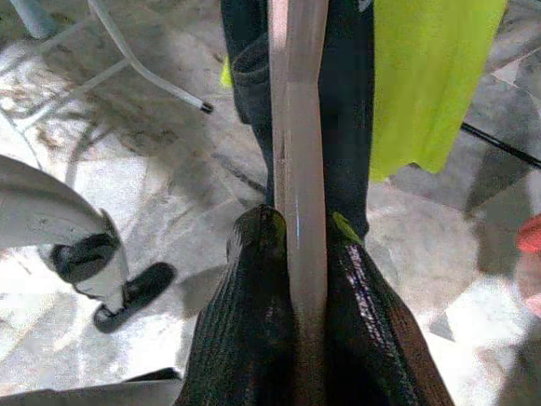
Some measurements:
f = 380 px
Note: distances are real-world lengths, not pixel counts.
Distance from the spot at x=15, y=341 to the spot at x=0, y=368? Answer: Approximately 0.053m.
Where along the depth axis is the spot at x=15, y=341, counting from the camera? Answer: Approximately 0.770m.
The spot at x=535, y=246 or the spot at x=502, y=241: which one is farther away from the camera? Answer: The spot at x=502, y=241.
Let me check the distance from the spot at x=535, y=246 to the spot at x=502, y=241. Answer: Approximately 0.290m.
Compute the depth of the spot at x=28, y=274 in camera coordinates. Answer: Approximately 0.835m.
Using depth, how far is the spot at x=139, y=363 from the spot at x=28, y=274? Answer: Approximately 0.344m.
